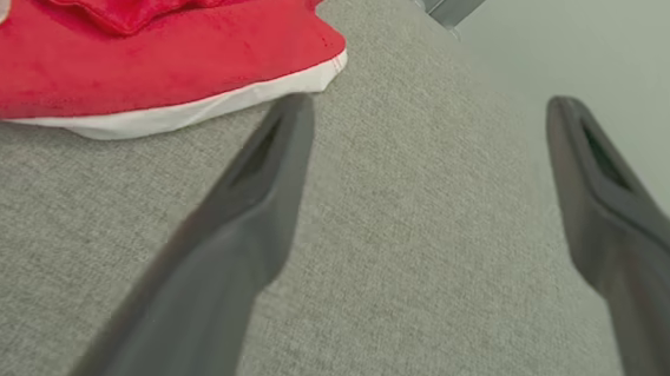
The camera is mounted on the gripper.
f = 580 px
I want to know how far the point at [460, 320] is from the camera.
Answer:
Close to 26.9 centimetres.
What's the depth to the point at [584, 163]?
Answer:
Roughly 8.3 centimetres from the viewpoint.
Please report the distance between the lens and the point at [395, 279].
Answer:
The depth is 25.7 centimetres.
